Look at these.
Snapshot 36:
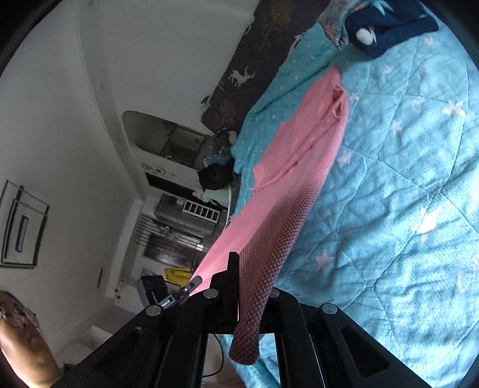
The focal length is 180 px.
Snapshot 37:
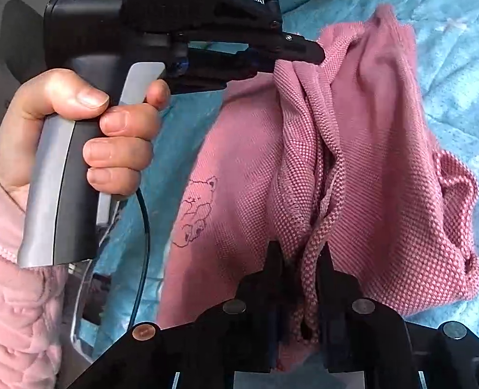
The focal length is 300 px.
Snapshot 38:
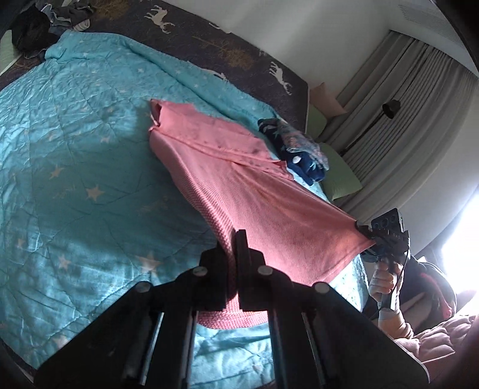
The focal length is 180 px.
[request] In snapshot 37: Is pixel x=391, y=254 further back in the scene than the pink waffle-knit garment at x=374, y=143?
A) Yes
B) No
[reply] B
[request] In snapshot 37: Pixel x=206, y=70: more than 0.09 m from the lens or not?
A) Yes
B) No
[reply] A
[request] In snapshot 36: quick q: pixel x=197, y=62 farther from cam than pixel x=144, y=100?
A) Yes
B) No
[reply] B
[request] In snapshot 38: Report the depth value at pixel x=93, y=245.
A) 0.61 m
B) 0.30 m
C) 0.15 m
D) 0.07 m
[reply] C
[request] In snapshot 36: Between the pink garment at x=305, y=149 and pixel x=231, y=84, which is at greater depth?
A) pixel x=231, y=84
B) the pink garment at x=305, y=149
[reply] A
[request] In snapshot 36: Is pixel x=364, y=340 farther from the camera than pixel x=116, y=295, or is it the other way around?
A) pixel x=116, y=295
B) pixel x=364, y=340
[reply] A
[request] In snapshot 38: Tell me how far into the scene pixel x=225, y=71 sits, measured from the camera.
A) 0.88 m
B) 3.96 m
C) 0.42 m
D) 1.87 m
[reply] A
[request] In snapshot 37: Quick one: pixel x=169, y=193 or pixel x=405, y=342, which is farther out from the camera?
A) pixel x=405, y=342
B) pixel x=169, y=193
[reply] B
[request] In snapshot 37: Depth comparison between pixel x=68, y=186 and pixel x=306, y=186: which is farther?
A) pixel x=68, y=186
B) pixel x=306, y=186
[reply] B
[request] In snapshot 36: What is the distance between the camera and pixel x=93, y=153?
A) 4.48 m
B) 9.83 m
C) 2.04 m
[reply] C
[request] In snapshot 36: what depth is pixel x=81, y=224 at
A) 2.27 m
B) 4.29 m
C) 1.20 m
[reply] A
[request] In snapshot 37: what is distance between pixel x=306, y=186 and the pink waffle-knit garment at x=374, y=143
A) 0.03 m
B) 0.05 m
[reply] B
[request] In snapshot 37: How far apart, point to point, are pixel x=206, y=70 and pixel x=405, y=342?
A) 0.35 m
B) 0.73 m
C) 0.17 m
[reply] C
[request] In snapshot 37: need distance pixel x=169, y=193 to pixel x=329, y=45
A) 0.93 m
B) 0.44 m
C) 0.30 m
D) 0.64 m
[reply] C
